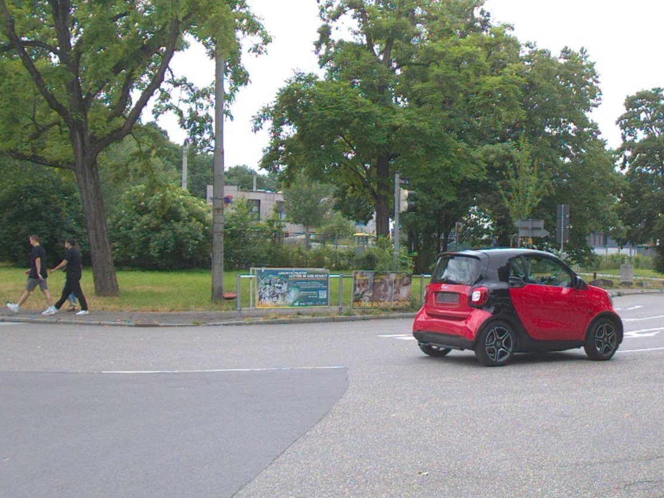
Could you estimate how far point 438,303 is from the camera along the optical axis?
1265 centimetres

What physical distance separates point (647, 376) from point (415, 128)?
727 inches

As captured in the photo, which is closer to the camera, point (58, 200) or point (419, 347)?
point (419, 347)

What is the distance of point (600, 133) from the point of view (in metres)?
50.8

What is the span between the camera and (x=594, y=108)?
52918 mm

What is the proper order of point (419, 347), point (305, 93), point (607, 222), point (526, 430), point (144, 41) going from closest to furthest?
1. point (526, 430)
2. point (419, 347)
3. point (144, 41)
4. point (305, 93)
5. point (607, 222)

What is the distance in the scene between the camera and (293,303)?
76.9ft

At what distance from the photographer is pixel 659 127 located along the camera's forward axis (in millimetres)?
60806

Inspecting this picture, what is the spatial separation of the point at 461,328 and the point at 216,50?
16.3 metres

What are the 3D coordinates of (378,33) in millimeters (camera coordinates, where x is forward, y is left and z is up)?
(30540, -1479, 6550)

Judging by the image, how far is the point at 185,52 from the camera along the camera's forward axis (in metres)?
28.4

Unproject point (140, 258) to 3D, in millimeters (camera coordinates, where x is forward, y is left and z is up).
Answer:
(46719, 9062, -437)

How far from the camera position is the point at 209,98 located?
29080mm

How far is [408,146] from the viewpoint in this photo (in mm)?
31454

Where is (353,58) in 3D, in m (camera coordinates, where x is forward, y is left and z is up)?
(30.39, -0.68, 5.76)

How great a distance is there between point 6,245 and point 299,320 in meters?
26.2

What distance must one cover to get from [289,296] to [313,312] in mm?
694

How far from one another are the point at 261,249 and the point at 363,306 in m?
24.9

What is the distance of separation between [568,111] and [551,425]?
41703 mm

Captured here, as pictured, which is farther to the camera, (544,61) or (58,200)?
(544,61)

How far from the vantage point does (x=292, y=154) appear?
31.0 m

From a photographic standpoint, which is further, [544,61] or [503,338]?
[544,61]

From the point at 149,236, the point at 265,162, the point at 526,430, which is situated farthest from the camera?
the point at 149,236
